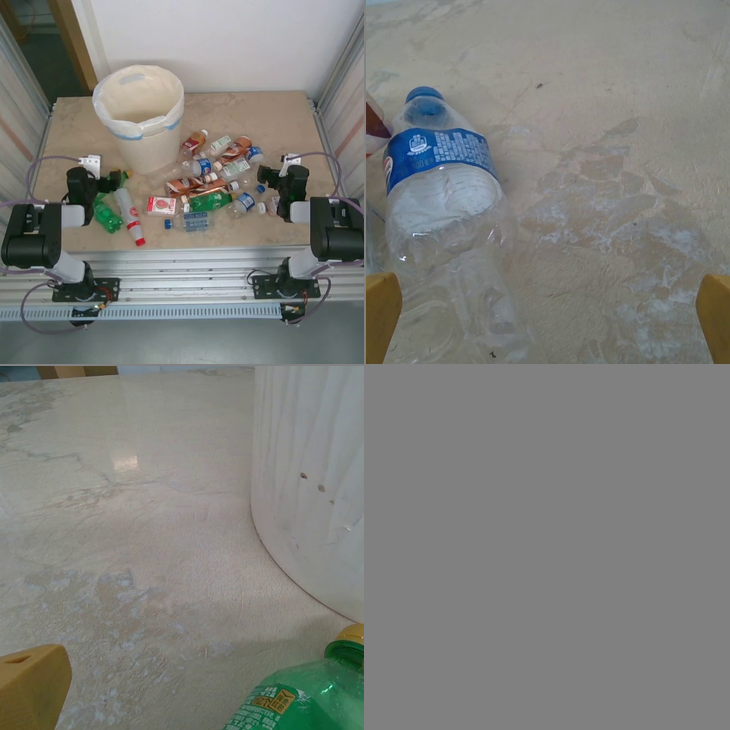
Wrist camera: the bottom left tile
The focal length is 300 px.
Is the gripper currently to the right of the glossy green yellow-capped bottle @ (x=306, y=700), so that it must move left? No
